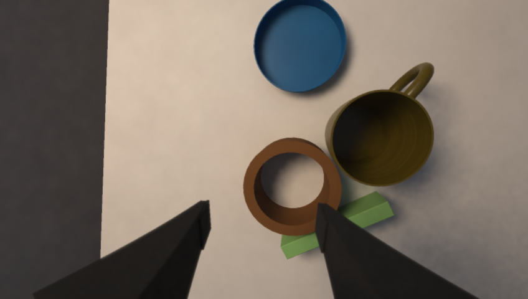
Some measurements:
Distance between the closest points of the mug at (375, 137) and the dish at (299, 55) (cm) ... 3.1
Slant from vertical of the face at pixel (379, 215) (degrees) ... 90
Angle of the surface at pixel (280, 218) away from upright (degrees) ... 0
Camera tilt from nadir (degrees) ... 11
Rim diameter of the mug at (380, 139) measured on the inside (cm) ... 7.2
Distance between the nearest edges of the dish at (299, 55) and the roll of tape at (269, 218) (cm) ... 5.1
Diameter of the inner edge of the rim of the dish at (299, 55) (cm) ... 9.4
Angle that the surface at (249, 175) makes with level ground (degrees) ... 0
